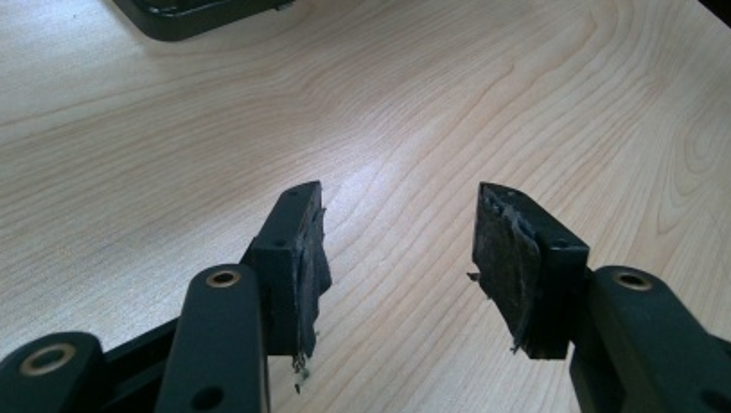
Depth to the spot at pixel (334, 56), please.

7.8 in.

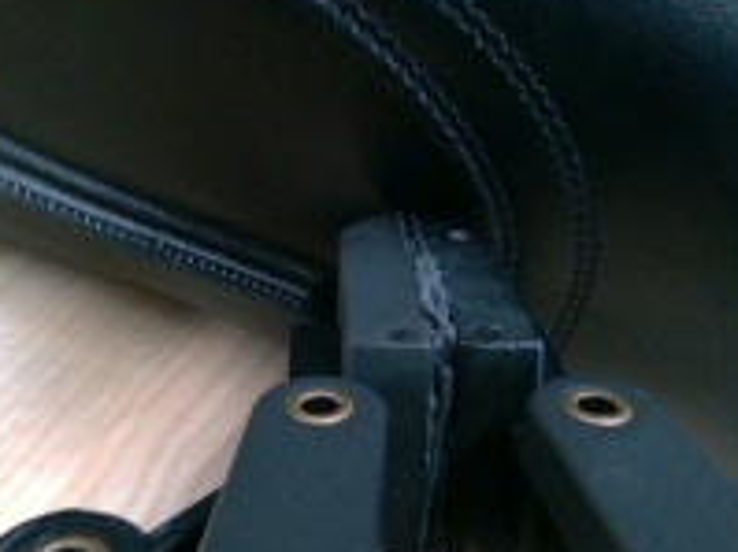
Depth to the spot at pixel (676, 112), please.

4.1 in.

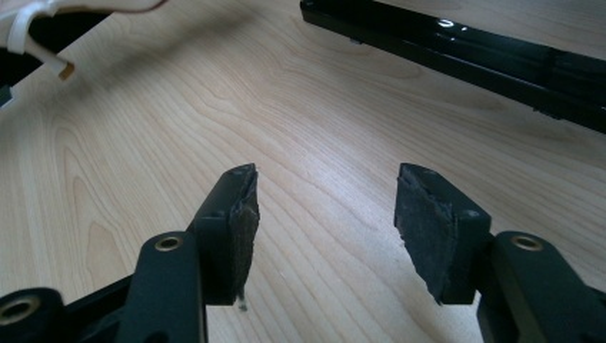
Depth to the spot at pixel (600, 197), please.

5.0 in.

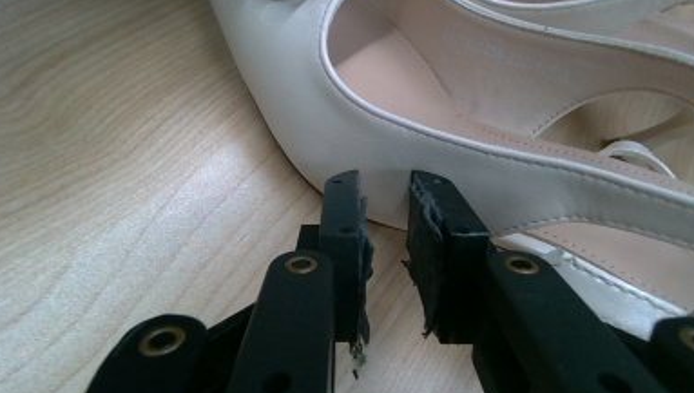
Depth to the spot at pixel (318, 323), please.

2.2 in.

